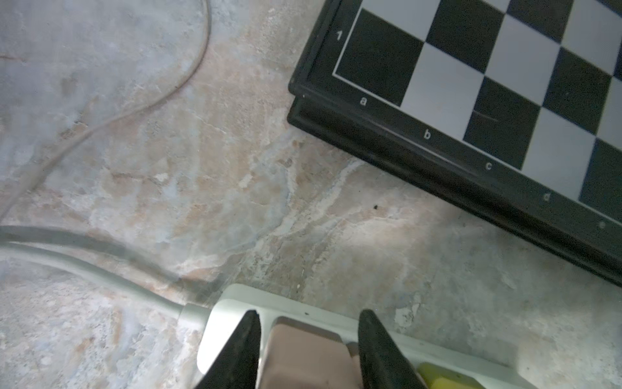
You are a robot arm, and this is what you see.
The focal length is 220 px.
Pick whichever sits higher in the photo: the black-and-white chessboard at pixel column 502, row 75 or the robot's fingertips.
The black-and-white chessboard at pixel column 502, row 75
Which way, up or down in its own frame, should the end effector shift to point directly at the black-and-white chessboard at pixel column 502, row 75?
Up
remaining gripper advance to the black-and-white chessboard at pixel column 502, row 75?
Approx. 2.9 in
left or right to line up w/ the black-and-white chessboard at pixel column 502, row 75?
Right
